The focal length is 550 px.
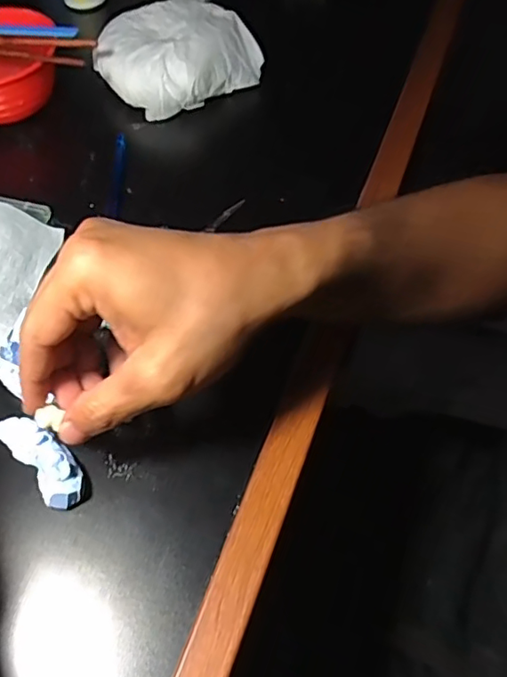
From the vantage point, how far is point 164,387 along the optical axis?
239 mm

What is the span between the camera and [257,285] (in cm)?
24.9

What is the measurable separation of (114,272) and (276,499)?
14.8cm

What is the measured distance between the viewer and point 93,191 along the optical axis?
436mm

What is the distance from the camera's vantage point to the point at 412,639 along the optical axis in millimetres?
446

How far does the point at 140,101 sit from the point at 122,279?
1.025 ft

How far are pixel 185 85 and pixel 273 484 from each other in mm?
340

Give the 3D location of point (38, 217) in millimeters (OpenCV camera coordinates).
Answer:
(-167, -87, 417)

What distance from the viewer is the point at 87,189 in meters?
0.439

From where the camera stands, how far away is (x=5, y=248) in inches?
14.93

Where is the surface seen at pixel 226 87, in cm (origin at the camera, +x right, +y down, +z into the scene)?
(-3.1, -20.5, 51.0)

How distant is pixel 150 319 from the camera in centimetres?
23.5

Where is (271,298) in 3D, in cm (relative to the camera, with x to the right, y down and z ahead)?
(0.5, -1.4, 25.3)

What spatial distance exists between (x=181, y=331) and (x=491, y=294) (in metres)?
0.193

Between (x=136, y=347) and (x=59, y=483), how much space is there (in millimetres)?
93

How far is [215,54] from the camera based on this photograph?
0.494 meters

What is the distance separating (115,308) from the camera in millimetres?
234

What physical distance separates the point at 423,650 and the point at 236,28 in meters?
0.532
